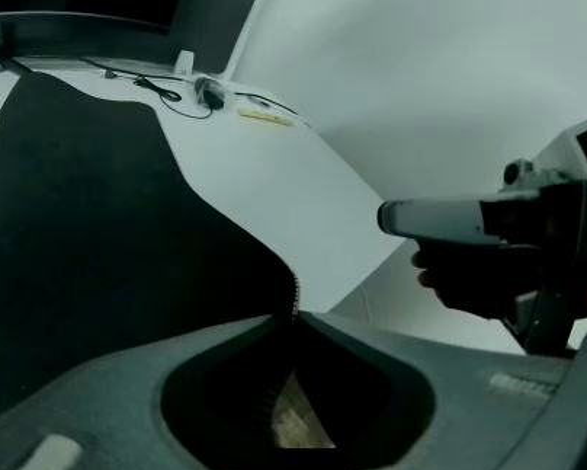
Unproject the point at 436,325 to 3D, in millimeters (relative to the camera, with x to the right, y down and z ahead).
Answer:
(420, 278, 574)

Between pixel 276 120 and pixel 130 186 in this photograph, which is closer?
pixel 130 186

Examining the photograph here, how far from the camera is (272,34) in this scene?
1.756 ft

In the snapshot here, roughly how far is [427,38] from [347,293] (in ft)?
1.972

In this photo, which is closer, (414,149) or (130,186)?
(130,186)

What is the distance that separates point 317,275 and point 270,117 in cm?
40.4

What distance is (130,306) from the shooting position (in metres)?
0.147

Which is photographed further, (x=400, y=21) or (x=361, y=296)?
(x=361, y=296)

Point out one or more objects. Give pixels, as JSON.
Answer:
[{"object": "mat", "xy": [80, 229]}]

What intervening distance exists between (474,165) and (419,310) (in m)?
0.430

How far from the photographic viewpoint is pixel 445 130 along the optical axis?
423mm

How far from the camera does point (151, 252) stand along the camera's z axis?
6.83 inches

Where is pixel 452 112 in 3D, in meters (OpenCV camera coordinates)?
(0.376, -0.275, 0.397)

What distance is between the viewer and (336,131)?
1.922 feet

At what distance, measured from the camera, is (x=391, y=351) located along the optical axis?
68mm

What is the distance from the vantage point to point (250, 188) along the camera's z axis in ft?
0.953

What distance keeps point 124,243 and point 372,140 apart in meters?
0.582

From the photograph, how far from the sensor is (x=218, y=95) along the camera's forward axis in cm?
34.8
